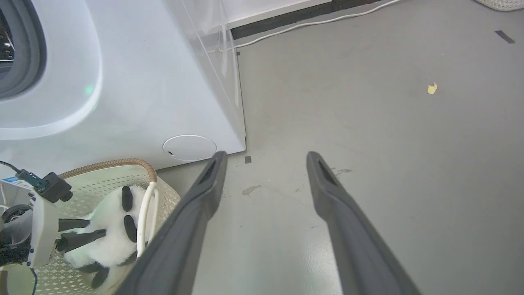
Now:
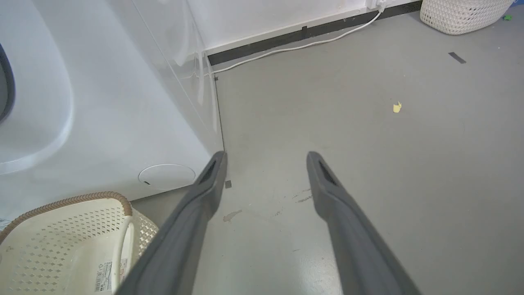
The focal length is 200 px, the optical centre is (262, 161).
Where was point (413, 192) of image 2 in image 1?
[441, 179]
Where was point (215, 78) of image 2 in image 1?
[237, 53]
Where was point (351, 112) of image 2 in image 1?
[380, 92]
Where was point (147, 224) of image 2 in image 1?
[170, 192]
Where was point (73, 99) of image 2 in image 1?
[103, 63]
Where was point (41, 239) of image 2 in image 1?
[73, 200]
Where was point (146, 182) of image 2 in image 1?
[170, 153]
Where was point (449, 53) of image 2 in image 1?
[496, 31]
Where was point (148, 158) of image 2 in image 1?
[172, 128]
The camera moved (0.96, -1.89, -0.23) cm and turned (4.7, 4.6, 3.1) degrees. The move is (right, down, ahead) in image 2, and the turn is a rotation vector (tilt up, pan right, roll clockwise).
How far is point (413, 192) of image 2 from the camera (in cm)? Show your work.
In image 1: (441, 179)
Lens distortion: small
Corrected for the turn = (441, 179) rotated by (-4.7, -4.6, -3.1) degrees = (416, 185)
Shift in y = 185 − 192 = -7 px, too small to triangulate
Estimated depth ≈ 47.4 cm
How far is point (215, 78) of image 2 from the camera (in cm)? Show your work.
In image 1: (237, 53)
Lens distortion: small
Corrected for the turn = (237, 53) rotated by (-4.7, -4.6, -3.1) degrees = (217, 74)
Shift in y = 74 − 78 = -4 px, too small to triangulate
Estimated depth ≈ 82.8 cm
